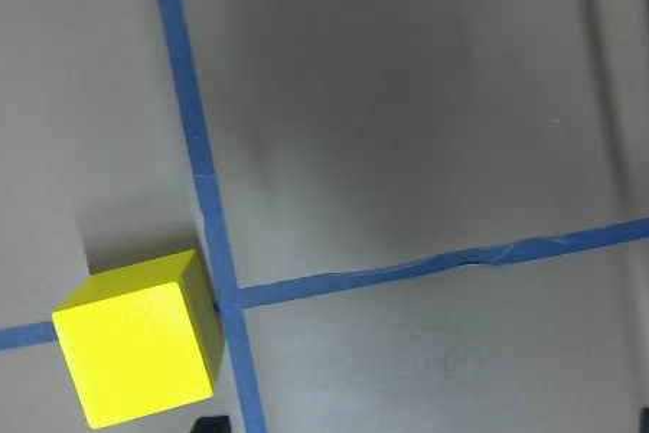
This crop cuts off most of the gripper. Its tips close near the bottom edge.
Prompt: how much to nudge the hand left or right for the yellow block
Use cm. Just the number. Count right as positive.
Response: -10.6

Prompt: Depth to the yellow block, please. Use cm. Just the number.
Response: 25.8

